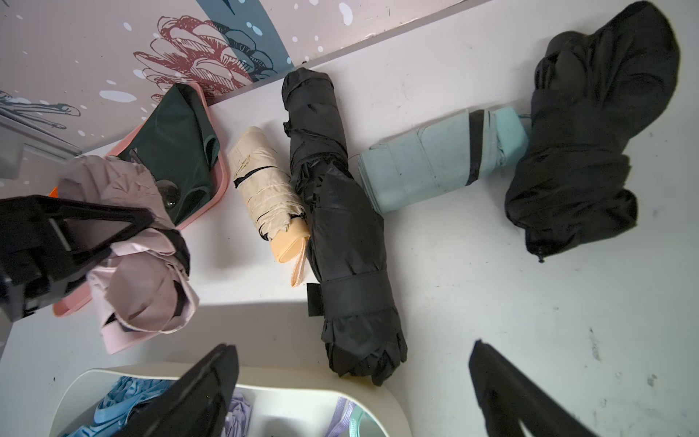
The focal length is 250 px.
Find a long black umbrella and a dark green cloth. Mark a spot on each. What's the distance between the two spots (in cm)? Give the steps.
Long black umbrella: at (362, 337), depth: about 19.6 cm
Dark green cloth: at (176, 141), depth: about 42.3 cm
Offset in the image plane: about 37.6 cm
Depth offset = 42.3 - 19.6 = 22.7 cm
Total distance = sqrt(offset in the image plane^2 + depth offset^2) = sqrt(37.6^2 + 22.7^2) = 43.9 cm
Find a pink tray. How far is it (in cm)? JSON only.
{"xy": [81, 299], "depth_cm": 40.8}
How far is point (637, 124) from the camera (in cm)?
17.9
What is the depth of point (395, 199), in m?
0.24
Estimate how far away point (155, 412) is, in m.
0.07
